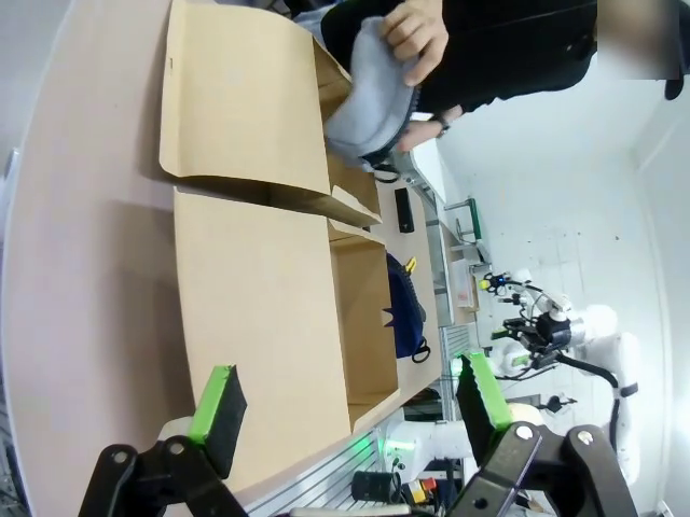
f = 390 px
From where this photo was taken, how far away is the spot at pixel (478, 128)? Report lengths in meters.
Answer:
3.077 m.
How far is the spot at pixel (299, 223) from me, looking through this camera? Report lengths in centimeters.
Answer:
38.3 cm.
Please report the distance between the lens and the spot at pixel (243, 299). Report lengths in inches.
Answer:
12.0 in.
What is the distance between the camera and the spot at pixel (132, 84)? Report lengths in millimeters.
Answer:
297 mm.
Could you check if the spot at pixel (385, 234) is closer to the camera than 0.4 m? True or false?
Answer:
False.
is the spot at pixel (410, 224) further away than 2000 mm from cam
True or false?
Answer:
False.
